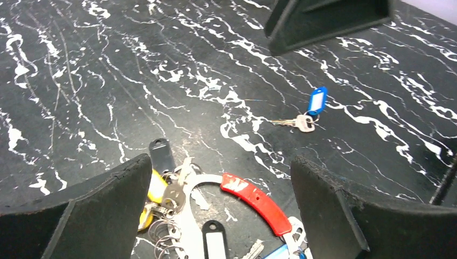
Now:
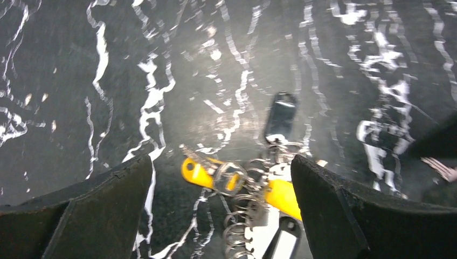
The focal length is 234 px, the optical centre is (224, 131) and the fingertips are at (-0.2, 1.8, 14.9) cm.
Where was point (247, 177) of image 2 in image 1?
[156, 210]
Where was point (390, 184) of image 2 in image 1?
[265, 151]
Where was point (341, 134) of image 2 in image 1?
[210, 141]
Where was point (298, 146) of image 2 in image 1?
[183, 167]
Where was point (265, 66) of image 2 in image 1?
[132, 133]
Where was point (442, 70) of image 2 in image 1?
[250, 73]
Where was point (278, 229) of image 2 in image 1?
[202, 234]
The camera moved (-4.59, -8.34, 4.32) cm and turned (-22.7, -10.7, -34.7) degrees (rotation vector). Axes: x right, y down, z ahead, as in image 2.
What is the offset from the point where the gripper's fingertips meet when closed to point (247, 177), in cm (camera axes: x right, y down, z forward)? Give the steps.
Same point in image 1: (156, 210)
Lens distortion: small
Without the rotation = (156, 210) rotated by (22.7, 10.7, 34.7) degrees = (197, 82)
Shift in y = 82 - 177 = -95 px
Pixels from centre = 82 - 131 = -49 px
Depth = (focal length × move down - pixels from centre × move ahead) / shift = (234 × (-8.34) - (-49) × 4.32) / (-95) = (-1951.56 - (-211.68)) / (-95) = -1739.88 / (-95) = 18.3 cm
Right of the camera = (x - centre x) × depth / focal length = (247 - 224) × 18.3 / 234 = 1.8 cm
Down from the camera = (y - centre y) × depth / focal length = (177 - 131) × 18.3 / 234 = 3.6 cm
From the fingertips = (right, down, depth) - fingertips = (1.8, 3.6, 18.3) - (-0.2, 1.8, 14.9) = (2.0, 1.8, 3.4) cm
Would the fingertips close on that exact spot? no
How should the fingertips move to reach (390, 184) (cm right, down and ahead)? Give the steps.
Same point in image 1: (265, 151)
Lens distortion: small
Without the rotation = (265, 151) rotated by (22.7, 10.7, 34.7) degrees = (320, 96)
Shift in y = 96 - 184 = -88 px
Pixels from centre = 96 - 131 = -35 px
Depth = (focal length × move down - pixels from centre × move ahead) / shift = (234 × (-8.34) - (-35) × 4.32) / (-88) = (-1951.56 - (-151.2)) / (-88) = -1800.36 / (-88) = 20.5 cm
Right of the camera ≈ 14.8 cm
Down from the camera ≈ 4.7 cm
From the fingertips = (right, down, depth) - fingertips = (14.8, 4.7, 20.5) - (-0.2, 1.8, 14.9) = (15.0, 2.9, 5.6) cm
Would the fingertips close on that exact spot? no
